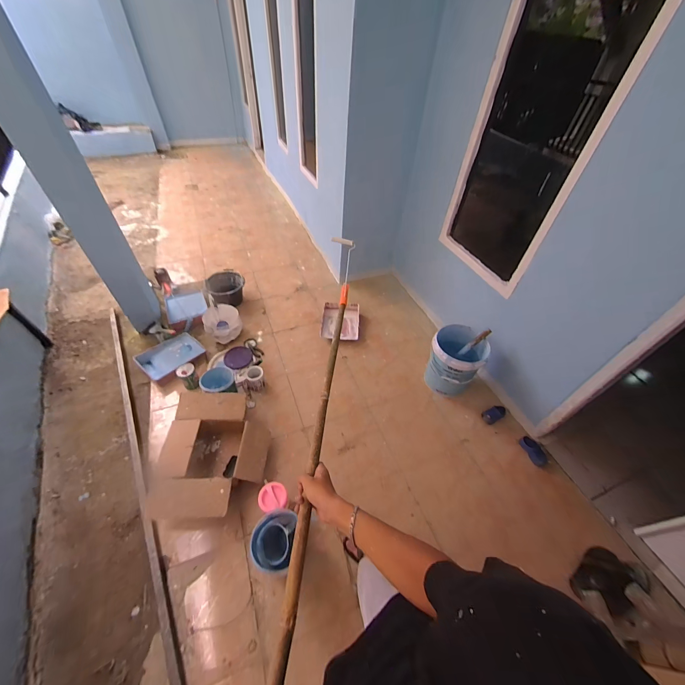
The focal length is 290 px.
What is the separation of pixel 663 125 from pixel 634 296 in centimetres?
56.5

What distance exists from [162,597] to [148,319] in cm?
158.7

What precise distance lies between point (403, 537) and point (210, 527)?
1185 mm

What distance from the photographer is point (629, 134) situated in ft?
3.696

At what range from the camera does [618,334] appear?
3.787ft

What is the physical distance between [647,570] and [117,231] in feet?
10.491

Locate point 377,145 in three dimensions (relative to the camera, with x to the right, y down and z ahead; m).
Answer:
(0.254, -1.417, 2.109)

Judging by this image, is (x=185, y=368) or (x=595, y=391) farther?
(x=185, y=368)

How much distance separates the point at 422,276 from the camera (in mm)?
2269

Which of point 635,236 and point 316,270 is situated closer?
point 635,236

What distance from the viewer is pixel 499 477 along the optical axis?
153.7cm

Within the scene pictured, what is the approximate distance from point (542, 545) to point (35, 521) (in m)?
2.303

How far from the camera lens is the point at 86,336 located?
2.109 m

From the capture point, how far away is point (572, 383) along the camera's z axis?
141.7cm

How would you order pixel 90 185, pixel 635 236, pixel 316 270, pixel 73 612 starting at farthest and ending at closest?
1. pixel 316 270
2. pixel 90 185
3. pixel 73 612
4. pixel 635 236

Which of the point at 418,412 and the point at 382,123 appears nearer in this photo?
the point at 418,412

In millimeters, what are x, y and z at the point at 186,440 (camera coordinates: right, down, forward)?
(-763, 480, 1431)

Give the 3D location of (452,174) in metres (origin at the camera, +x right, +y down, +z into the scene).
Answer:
(0.704, -1.076, 1.882)

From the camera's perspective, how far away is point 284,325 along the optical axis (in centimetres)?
222.0

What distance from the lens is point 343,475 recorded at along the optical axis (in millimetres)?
1483

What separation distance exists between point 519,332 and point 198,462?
5.971ft

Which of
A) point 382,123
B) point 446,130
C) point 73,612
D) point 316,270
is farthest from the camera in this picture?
point 316,270

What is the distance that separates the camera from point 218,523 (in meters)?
1.306
